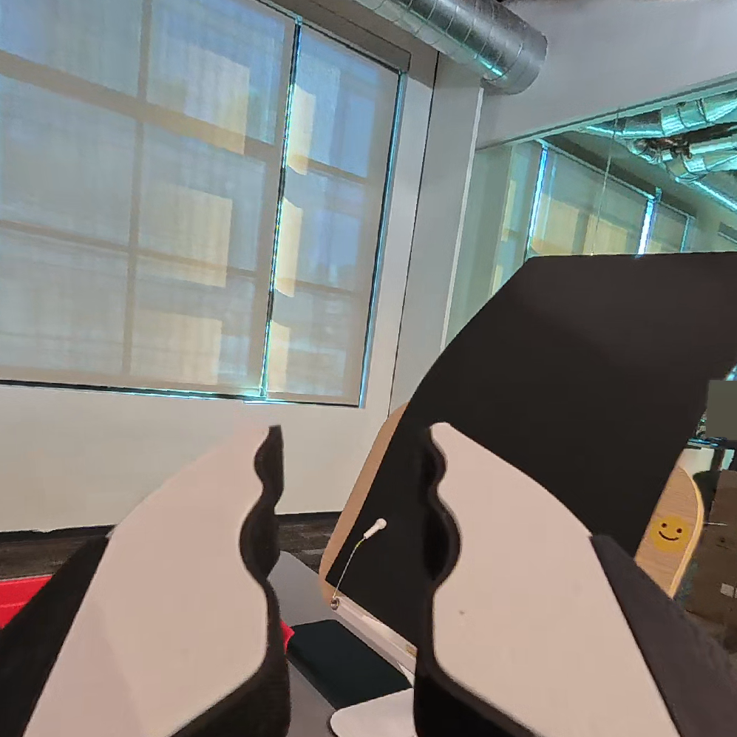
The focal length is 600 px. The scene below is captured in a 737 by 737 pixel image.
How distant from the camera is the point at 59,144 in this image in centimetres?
289.0

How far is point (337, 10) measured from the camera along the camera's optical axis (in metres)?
3.587

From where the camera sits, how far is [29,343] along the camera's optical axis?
2823 mm

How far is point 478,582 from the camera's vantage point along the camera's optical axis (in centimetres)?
8.2

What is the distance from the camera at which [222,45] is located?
10.846 ft

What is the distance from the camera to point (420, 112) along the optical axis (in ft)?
13.094

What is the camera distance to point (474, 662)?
0.069m

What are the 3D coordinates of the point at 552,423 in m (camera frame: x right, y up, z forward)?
(0.157, -0.052, 0.511)

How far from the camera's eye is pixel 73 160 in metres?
2.922

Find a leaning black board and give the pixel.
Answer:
(593, 404)
